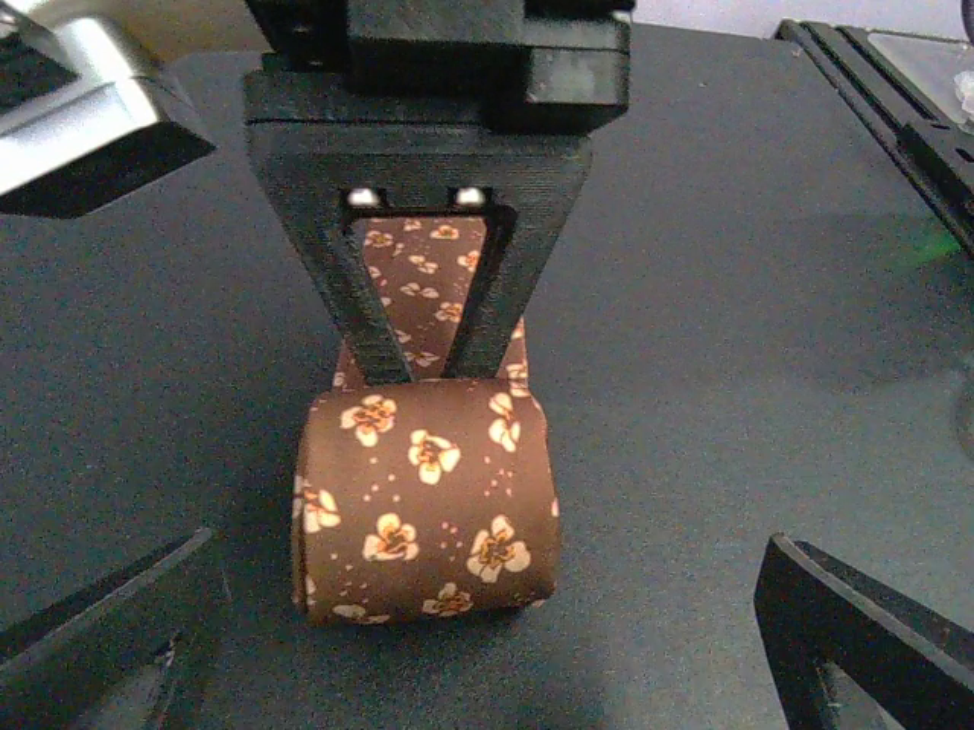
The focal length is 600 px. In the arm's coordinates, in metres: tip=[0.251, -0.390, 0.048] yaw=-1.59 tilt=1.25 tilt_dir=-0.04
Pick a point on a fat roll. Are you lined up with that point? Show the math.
Fat roll: pixel (426, 511)
Going straight down, the gripper lands at: (479, 673)
Offset right in the image ≈ -0.012 m
Offset up in the image ≈ 0.013 m
Image right, in the arm's axes = (cos(yaw), sin(yaw)) = (cos(-1.59), sin(-1.59)) = (-0.019, -1.000)
Image up, in the arm's axes = (-sin(yaw), cos(yaw)) = (1.000, -0.019)
Move = offset right × image right + offset up × image up = -0.012 × (-0.019, -1.000) + 0.013 × (1.000, -0.019) = (0.013, 0.012) m
Target = tip + move = (0.251, -0.390) + (0.013, 0.012) = (0.264, -0.378) m
Distance to move = √(0.013² + 0.012²) = 0.018 m
Lined up (within 0.02 m)? 0.018 < 0.02, so yes
